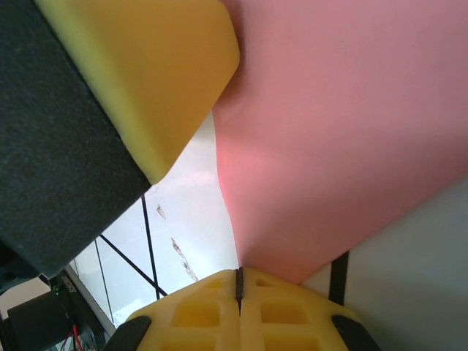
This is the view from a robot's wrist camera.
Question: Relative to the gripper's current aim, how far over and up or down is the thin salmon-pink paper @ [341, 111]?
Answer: Right by 2 cm, up by 6 cm

